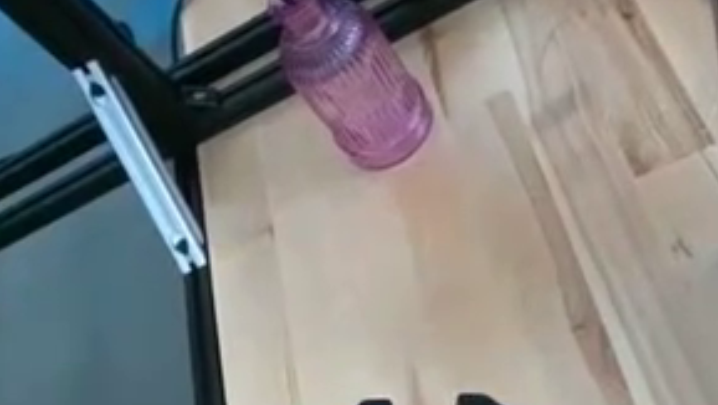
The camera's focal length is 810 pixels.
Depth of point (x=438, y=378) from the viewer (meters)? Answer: 0.437
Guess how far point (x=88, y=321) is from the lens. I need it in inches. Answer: 72.0
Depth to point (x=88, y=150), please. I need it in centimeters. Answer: 65.5
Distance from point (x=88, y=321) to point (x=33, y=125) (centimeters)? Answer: 71.3
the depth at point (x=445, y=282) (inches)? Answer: 18.3
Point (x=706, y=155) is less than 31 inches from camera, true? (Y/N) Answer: Y
